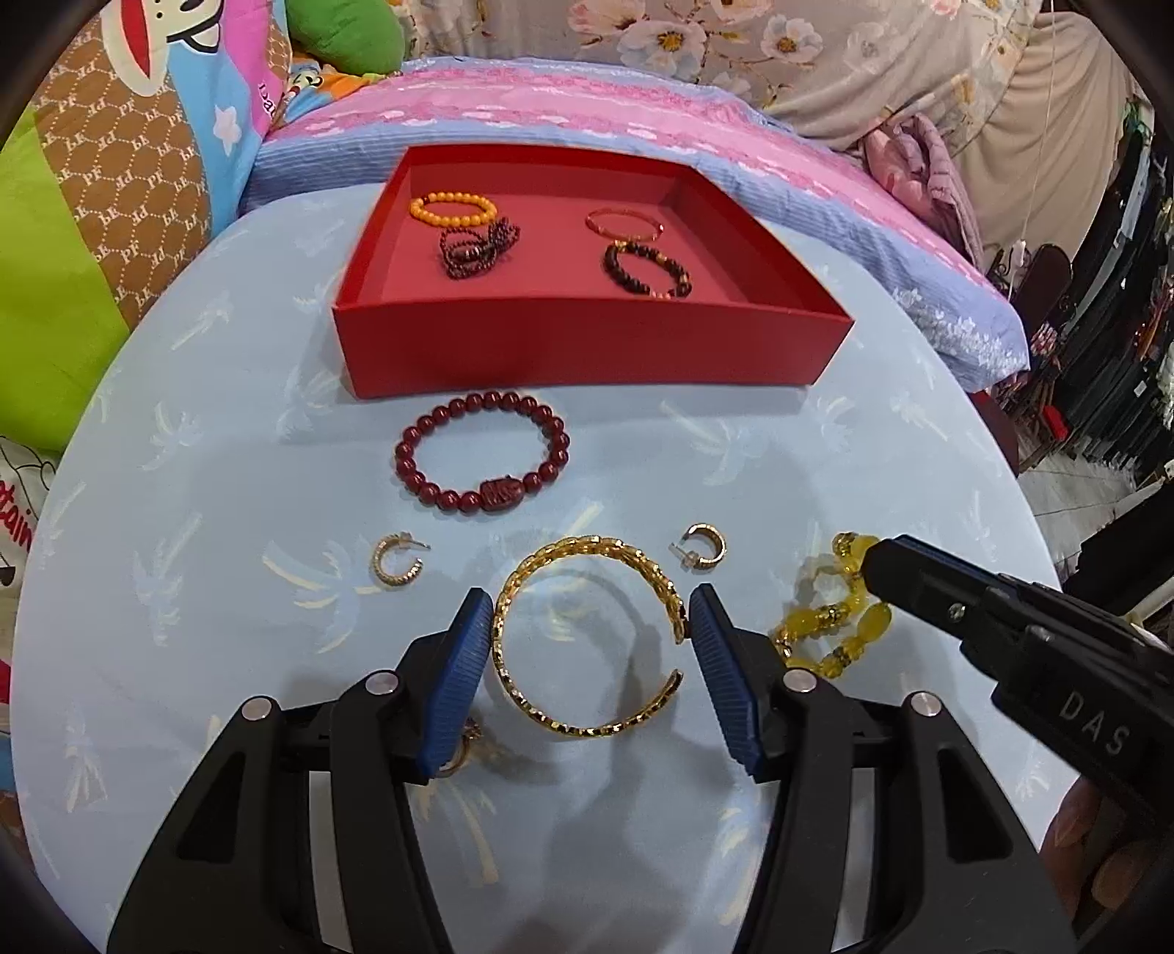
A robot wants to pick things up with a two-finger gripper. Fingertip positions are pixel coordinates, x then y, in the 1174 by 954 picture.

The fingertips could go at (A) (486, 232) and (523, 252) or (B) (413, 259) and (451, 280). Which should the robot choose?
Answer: A

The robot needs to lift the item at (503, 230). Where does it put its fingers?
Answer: [[426, 241], [530, 255]]

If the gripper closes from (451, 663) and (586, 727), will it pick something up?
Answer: No

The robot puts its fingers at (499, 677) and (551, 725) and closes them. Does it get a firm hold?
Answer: No

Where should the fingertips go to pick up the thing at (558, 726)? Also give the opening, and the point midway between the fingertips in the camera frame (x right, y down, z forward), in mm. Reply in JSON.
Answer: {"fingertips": [[509, 747], [564, 679]], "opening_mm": 28, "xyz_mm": [-15, 71, 122]}

